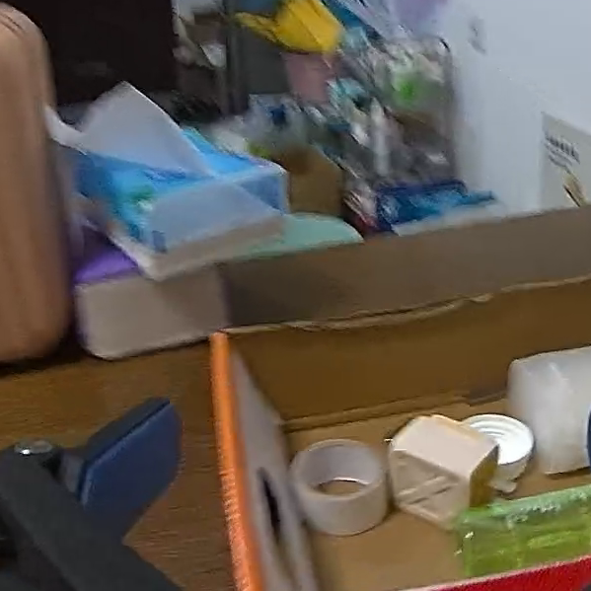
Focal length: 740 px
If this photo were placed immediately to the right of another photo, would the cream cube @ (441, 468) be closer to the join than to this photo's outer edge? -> no
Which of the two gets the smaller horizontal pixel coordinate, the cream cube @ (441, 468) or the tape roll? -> the tape roll
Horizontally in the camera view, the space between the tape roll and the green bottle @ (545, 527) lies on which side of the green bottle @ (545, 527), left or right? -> left
